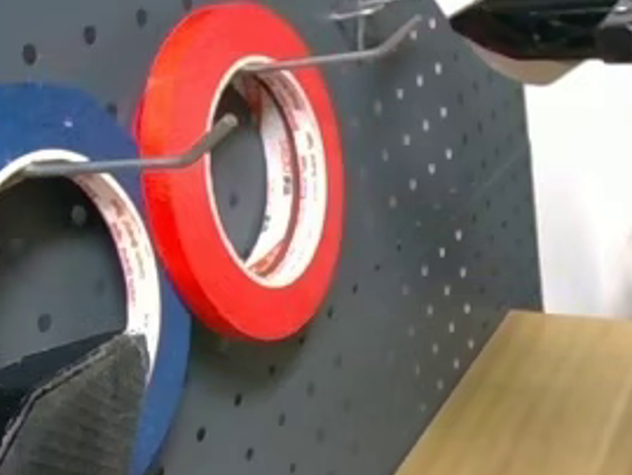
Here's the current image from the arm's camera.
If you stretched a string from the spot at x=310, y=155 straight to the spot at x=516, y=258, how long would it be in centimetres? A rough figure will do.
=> About 29 centimeters apart.
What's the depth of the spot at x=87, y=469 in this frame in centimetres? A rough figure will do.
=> Approximately 9 centimeters.
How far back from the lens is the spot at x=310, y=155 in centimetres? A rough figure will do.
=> About 36 centimeters from the camera.
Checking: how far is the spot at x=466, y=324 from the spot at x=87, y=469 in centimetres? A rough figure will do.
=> About 49 centimeters apart.
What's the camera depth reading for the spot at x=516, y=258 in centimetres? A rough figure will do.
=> 61 centimeters, roughly.
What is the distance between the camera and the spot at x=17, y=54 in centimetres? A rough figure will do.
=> The camera is 27 centimeters from the spot at x=17, y=54.
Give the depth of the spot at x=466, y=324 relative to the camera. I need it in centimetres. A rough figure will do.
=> It's 56 centimeters away.
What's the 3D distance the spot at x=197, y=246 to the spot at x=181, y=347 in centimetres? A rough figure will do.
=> Close to 4 centimeters.
